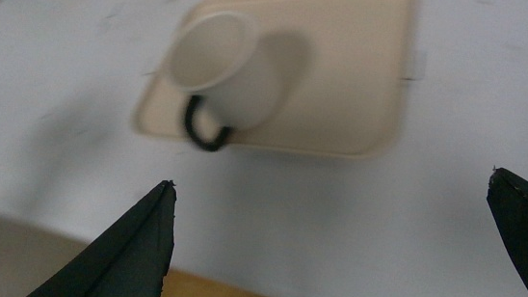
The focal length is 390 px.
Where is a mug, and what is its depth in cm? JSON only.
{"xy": [238, 74], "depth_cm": 32.9}
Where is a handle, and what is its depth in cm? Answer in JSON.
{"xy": [219, 142], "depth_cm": 38.1}
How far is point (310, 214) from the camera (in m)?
0.329
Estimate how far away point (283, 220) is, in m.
0.335
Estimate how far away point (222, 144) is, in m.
0.383
